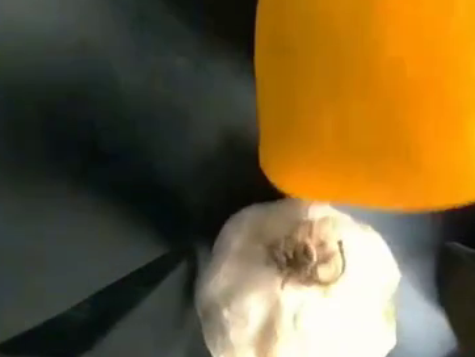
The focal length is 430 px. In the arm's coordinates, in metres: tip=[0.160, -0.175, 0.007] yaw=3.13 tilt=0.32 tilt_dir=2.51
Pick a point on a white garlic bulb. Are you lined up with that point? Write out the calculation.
White garlic bulb: at (297, 295)
Going straight down, the gripper lands at: (325, 261)
Error right in the image ≈ -0.012 m
Error up in the image ≈ 0.003 m
Image right, in the arm's axes = (cos(yaw), sin(yaw)) = (cos(3.13), sin(3.13)) = (-1.000, 0.012)
Image up, in the arm's axes = (-sin(yaw), cos(yaw)) = (-0.012, -1.000)
Move = error right · image right + error up · image up = -0.012 · (-1.000, 0.012) + 0.003 · (-0.012, -1.000) = (0.012, -0.003) m
Goal = tip + move = (0.160, -0.175) + (0.012, -0.003) = (0.172, -0.178) m
Length of the move = √(0.012² + (-0.003)²) = 0.012 m
Lined up (within 0.02 m)? 0.012 < 0.02, so yes
